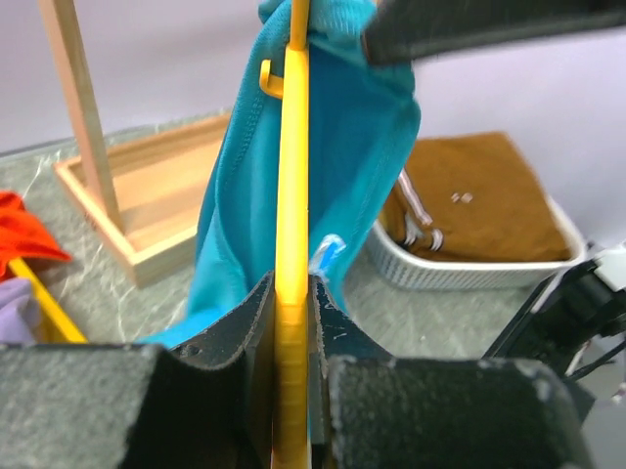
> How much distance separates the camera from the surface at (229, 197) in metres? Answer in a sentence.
It's 0.189 m away.
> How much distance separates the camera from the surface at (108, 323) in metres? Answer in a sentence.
It's 0.457 m away.
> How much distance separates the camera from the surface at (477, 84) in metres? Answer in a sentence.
It's 0.768 m away.
